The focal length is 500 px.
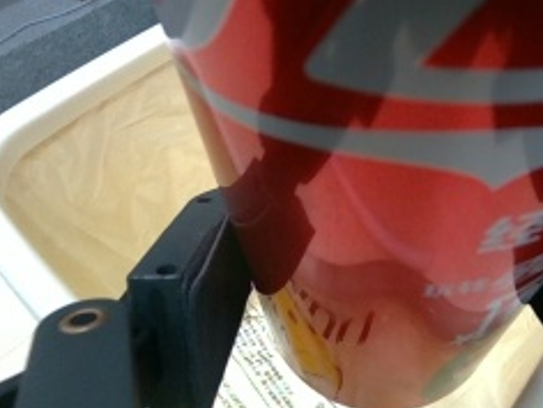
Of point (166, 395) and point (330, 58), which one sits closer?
point (330, 58)

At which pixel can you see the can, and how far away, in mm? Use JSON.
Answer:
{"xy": [438, 118], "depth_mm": 43}

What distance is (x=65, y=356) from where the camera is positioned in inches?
2.49

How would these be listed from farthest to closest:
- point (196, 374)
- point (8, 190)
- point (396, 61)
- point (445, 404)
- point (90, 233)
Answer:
1. point (445, 404)
2. point (90, 233)
3. point (8, 190)
4. point (196, 374)
5. point (396, 61)

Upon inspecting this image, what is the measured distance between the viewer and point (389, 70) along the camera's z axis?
41mm

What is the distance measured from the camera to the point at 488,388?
230 millimetres

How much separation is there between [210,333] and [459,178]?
0.05 meters

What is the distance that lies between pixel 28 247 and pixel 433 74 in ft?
0.37

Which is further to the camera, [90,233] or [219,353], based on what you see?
[90,233]

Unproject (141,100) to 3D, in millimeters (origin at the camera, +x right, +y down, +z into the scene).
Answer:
(-43, -36, 178)

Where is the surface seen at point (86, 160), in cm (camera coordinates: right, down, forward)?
(-5.9, -1.4, 17.2)

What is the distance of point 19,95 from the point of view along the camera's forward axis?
1346mm

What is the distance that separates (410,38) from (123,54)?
0.14 m

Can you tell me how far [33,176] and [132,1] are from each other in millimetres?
1543

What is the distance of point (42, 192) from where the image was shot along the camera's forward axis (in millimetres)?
161

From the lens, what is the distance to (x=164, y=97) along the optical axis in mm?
184

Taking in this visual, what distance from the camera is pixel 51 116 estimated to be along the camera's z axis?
156mm

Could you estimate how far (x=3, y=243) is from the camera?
0.13 meters
